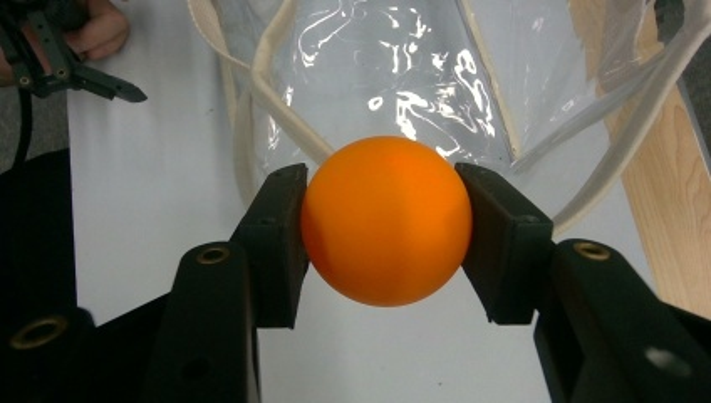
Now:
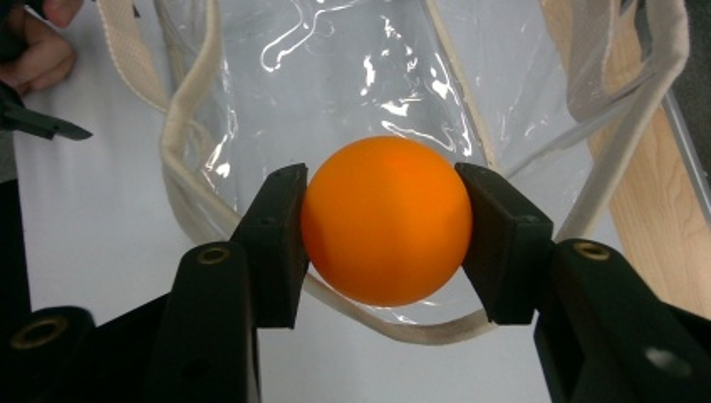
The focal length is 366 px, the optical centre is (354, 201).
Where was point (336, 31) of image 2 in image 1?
[371, 19]
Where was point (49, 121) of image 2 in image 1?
[113, 81]
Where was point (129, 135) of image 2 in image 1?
[174, 105]
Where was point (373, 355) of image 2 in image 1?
[392, 324]
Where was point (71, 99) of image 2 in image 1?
[122, 69]
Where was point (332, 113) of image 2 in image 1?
[365, 95]
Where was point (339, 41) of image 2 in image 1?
[374, 28]
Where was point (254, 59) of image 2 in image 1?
[294, 41]
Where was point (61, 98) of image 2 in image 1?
[113, 68]
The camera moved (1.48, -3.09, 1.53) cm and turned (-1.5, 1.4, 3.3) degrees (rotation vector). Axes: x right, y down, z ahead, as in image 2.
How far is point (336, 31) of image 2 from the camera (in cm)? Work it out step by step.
In image 1: (371, 19)
Lens distortion: small
Without the rotation = (371, 19) rotated by (1.5, -1.4, -3.3) degrees = (351, 7)
Parallax in y = 7 - 31 = -24 px
Pixels from centre = 7 - 201 = -194 px
Depth = (focal length * move down - pixels from centre * move ahead) / parallax = (366 * (-3.09) - (-194) * 1.53) / (-24) = (-1130.94 - (-296.82)) / (-24) = -834.12 / (-24) = 34.8 cm
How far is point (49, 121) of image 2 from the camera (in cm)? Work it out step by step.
In image 1: (113, 81)
Lens distortion: small
Without the rotation = (113, 81) rotated by (1.5, -1.4, -3.3) degrees = (91, 83)
Parallax in x = 91 - 49 = 42 px
Pixels from centre = 91 - 354 = -263 px
Depth = (focal length * move right - pixels from centre * move ahead) / parallax = (366 * 1.48 - (-263) * 1.53) / 42 = (541.68 - (-402.39)) / 42 = 944.07 / 42 = 22.5 cm
